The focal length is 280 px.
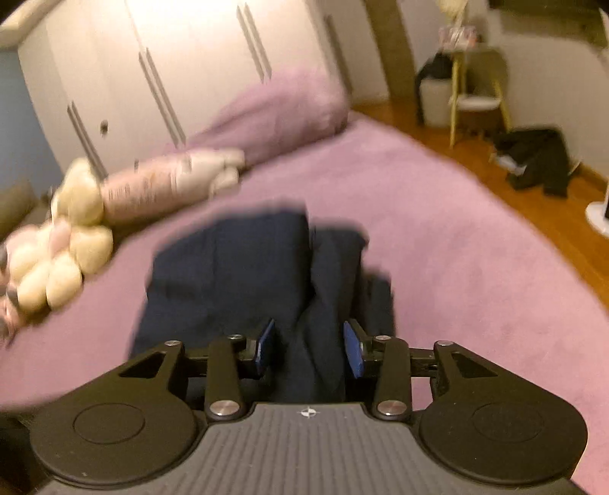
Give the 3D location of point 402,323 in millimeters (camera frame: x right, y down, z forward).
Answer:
(92, 64, 263)

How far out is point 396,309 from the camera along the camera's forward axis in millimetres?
280

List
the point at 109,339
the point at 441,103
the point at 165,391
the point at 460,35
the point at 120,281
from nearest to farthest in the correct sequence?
the point at 165,391 → the point at 109,339 → the point at 120,281 → the point at 460,35 → the point at 441,103

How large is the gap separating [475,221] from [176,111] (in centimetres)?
217.5

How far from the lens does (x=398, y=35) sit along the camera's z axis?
2299 mm

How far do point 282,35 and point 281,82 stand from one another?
53.64 inches

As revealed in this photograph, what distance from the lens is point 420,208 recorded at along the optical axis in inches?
15.57

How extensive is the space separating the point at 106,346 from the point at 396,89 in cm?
374.5

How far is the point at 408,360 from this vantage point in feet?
0.257

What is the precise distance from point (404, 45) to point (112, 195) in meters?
3.120

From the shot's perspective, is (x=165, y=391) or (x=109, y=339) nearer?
(x=165, y=391)

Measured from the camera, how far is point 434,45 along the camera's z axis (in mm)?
1879

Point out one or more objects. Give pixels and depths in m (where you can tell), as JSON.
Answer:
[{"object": "garment", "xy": [236, 274]}, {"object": "yellow-legged chair", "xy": [476, 95], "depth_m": 1.543}, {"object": "wooden floor", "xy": [525, 201], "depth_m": 1.036}]

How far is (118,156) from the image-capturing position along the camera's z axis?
185.6 cm

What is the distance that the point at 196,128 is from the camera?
1895 mm

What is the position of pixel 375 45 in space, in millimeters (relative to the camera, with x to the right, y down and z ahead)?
(859, -2755, 2846)

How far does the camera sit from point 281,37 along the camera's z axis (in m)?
1.582

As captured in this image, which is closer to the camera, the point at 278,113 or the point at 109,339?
the point at 109,339
